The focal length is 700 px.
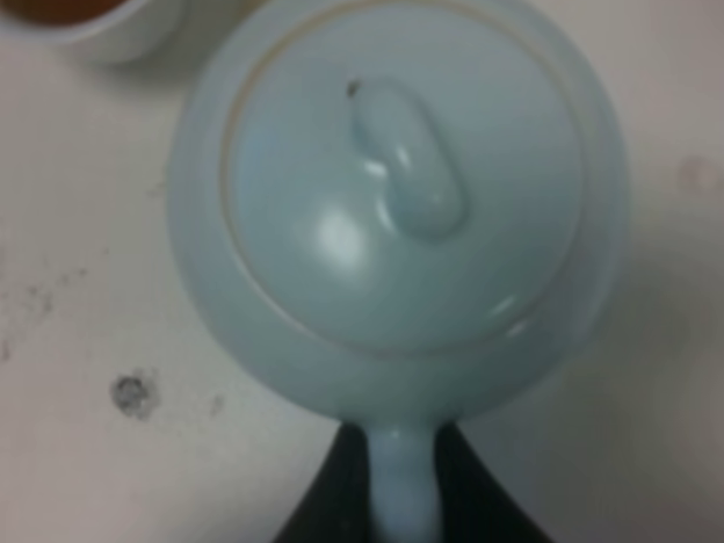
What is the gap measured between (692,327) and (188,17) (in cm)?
14.7

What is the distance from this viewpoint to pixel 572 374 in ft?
0.553

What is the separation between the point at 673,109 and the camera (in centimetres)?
17.7

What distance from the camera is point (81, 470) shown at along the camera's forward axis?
0.168 meters

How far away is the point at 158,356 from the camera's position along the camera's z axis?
0.562 ft

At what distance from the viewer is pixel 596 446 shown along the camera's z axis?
0.545ft

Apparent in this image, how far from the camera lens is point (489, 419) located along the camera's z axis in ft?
0.551

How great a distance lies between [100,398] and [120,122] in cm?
6.9

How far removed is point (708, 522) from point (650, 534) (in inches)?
0.54

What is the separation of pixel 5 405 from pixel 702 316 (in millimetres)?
168

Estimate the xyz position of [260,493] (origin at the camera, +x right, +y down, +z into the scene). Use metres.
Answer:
(-0.024, 0.052, 0.166)

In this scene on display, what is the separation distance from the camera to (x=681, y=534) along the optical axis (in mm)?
163

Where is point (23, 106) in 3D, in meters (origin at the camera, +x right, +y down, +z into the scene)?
(-0.086, -0.042, 0.182)

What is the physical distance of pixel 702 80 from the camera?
178 mm

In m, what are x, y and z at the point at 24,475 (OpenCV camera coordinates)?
(-0.079, 0.048, 0.168)

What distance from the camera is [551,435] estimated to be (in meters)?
0.167

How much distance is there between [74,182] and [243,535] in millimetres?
95
